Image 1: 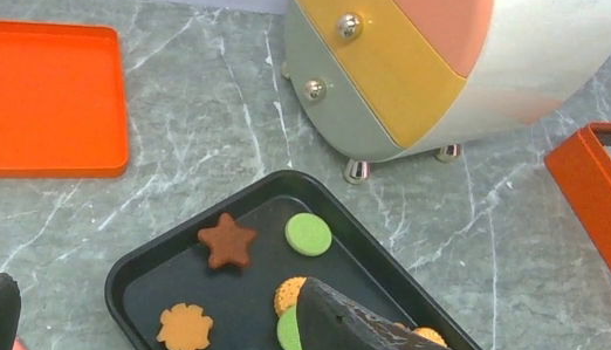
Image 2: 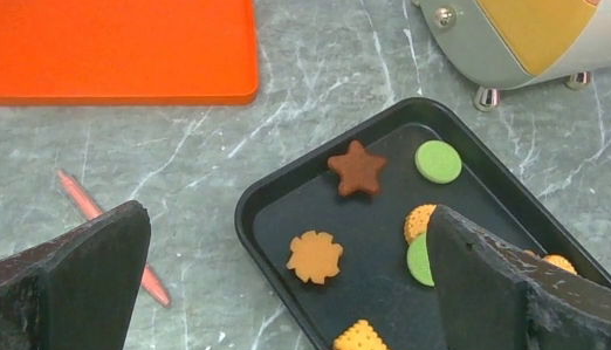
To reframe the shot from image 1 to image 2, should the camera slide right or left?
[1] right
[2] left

[2] left

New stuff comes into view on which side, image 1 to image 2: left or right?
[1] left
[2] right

[1] left

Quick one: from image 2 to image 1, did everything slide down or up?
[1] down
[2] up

[1] down

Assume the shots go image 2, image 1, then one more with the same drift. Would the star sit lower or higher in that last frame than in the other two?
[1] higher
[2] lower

[2] lower

